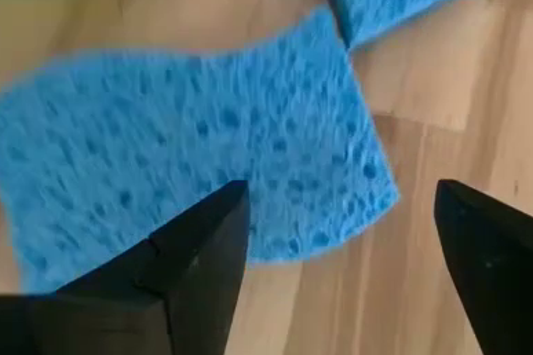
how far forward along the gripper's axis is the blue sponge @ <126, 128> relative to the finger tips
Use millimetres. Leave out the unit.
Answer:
20
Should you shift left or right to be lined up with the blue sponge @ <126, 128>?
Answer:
left
